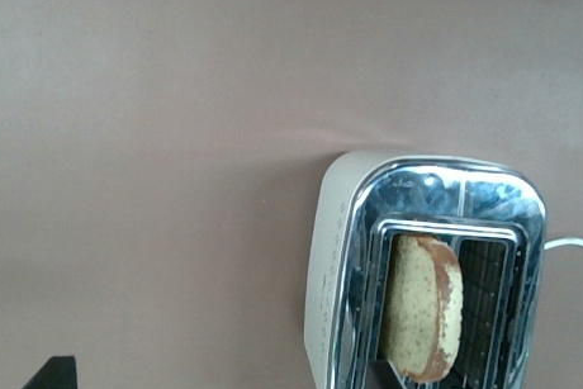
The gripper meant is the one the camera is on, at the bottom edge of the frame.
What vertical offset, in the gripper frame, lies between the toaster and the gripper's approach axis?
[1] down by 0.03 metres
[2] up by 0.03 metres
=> 2
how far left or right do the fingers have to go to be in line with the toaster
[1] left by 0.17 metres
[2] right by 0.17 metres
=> 2
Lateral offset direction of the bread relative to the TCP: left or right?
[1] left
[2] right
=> 2
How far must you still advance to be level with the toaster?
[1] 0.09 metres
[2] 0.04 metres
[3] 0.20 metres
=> 3
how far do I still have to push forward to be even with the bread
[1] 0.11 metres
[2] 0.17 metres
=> 2
